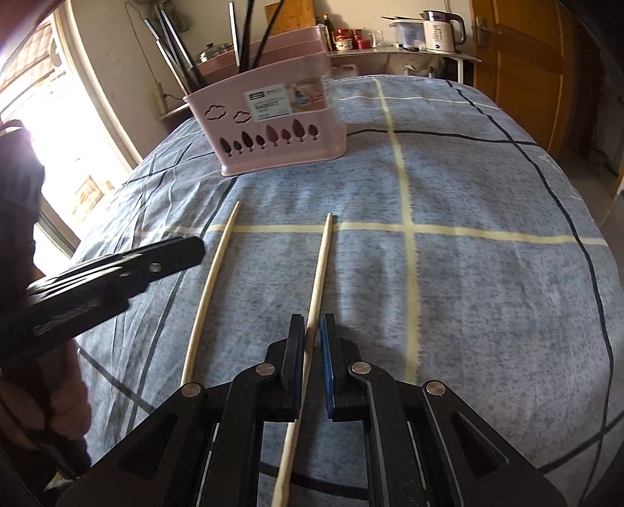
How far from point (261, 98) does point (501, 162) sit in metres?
0.243

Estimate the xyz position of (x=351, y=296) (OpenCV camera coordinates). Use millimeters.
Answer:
(23, 20, 133)

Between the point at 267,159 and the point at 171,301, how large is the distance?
0.560 feet

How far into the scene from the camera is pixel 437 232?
0.143 meters

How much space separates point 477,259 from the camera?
0.408ft

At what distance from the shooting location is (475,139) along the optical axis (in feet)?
0.658

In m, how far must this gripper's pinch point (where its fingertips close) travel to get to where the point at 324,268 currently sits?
0.038

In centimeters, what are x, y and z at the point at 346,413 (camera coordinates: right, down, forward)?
(1.2, 5.0, 6.7)

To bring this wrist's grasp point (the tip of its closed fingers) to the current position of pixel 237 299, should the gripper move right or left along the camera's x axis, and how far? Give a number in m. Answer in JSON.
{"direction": "left", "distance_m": 0.049}

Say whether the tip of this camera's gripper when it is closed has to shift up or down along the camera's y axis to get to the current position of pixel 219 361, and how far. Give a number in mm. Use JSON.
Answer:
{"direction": "down", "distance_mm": 23}

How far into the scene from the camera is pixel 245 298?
150 mm

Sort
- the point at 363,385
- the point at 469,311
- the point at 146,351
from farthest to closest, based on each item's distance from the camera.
the point at 146,351 → the point at 469,311 → the point at 363,385

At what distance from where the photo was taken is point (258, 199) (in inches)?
8.22

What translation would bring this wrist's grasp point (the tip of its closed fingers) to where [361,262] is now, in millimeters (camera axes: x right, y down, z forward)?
(30, -36, 15)

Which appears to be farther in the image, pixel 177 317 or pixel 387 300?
pixel 177 317

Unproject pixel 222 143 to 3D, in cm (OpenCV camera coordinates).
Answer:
(-9.5, -12.9, 22.8)

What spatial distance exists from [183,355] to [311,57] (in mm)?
246

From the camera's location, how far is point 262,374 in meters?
0.077

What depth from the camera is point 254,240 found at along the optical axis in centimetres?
17.9

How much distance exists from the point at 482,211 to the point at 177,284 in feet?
0.799

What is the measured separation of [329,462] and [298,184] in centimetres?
20.7

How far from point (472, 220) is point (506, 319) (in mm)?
76

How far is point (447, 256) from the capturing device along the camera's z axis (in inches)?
5.17

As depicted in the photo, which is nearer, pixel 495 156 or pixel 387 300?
pixel 387 300

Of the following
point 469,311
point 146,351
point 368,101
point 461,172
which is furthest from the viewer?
point 368,101

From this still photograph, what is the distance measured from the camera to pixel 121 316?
0.167 m
